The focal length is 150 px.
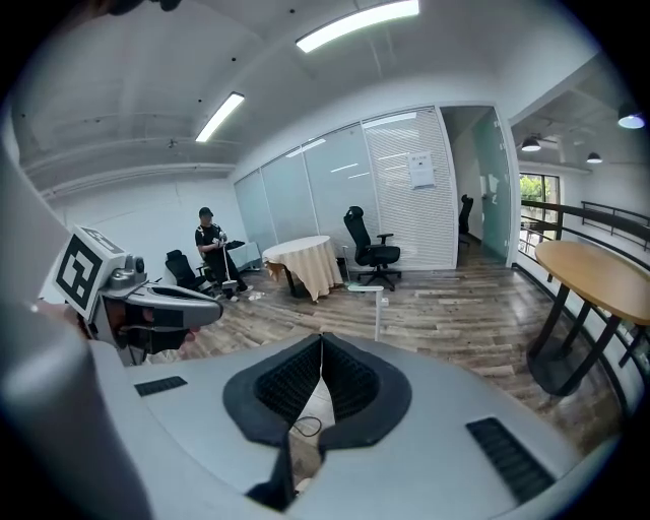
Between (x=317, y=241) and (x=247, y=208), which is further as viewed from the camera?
(x=247, y=208)

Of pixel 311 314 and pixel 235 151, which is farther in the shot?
pixel 235 151

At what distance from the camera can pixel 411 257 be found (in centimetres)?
216.0

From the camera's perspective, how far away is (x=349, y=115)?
72.73 inches

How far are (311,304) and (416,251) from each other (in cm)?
172.4

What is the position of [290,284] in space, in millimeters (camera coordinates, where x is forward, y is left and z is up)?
(2287, 478, -425)

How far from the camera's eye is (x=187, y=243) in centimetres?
261.8

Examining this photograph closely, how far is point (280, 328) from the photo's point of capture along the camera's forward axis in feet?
5.137

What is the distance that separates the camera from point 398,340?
111.8cm

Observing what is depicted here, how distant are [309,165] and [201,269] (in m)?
3.033

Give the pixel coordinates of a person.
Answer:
[215,254]

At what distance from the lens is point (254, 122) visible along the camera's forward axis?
2487 mm

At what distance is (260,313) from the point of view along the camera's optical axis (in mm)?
1908

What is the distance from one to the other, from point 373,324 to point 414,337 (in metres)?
0.406

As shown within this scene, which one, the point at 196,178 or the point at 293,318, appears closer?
the point at 293,318

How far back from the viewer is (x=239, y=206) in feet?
11.571

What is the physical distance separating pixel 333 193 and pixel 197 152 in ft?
10.705

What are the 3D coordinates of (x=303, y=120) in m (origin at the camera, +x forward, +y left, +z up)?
(2.154, 0.336, 2.397)
